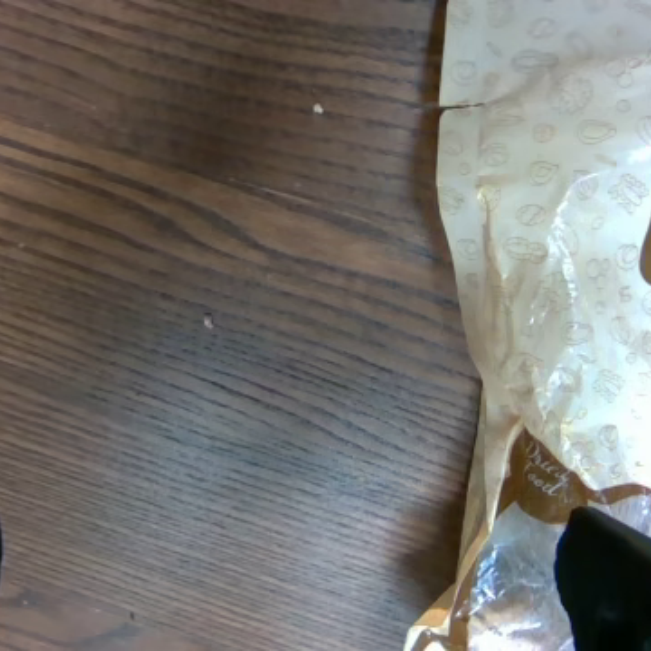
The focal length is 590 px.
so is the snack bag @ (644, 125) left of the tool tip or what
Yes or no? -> No.
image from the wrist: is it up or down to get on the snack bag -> Up.
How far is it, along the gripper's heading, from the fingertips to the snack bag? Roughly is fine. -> Approx. 2 in.
